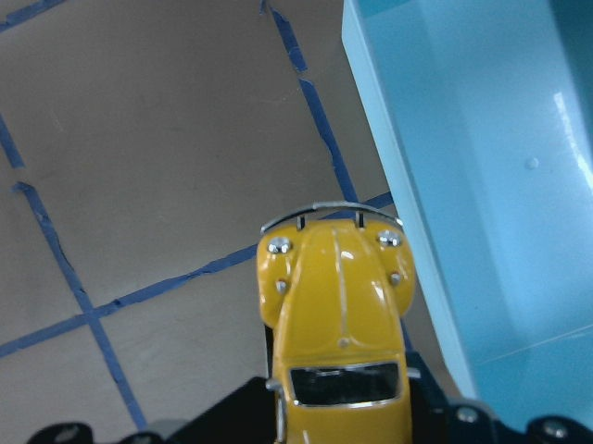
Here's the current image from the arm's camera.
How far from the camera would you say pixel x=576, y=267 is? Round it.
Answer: 35 cm
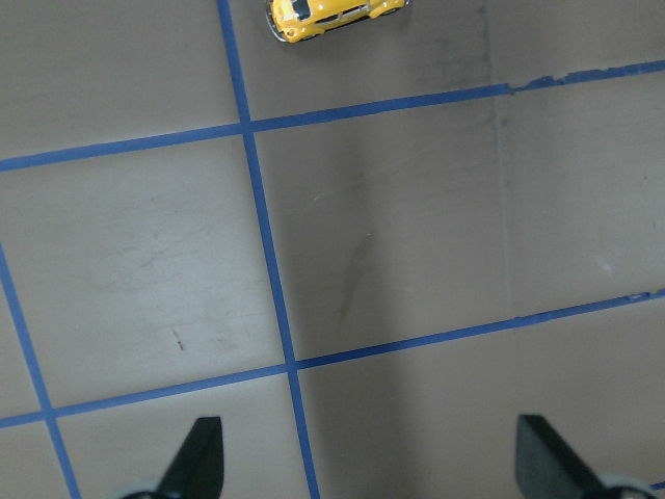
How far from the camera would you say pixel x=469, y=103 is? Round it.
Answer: 46 cm
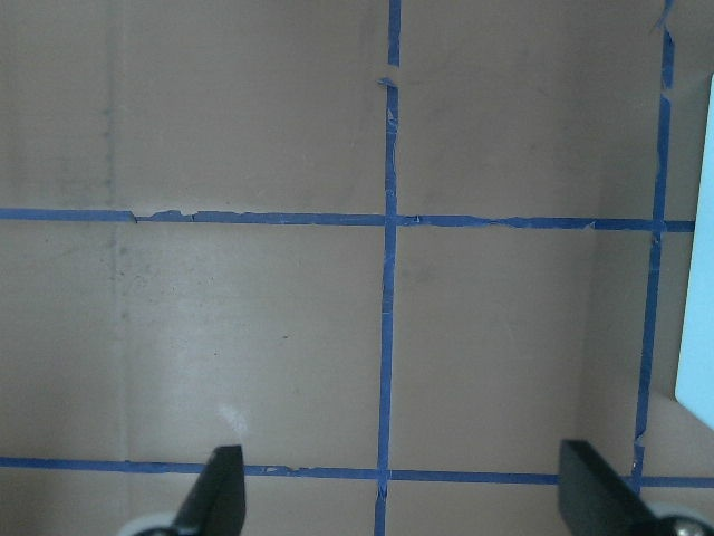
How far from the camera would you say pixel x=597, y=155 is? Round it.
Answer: 45 cm
